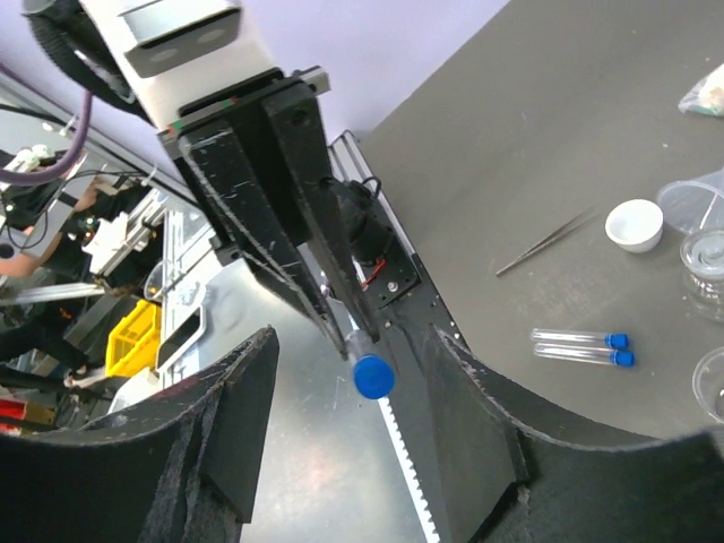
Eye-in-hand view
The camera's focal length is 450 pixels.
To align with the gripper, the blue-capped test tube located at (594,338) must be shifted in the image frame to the left.
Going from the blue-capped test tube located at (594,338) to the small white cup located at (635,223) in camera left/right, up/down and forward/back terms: 0.03 m right, 0.11 m up and 0.01 m back.
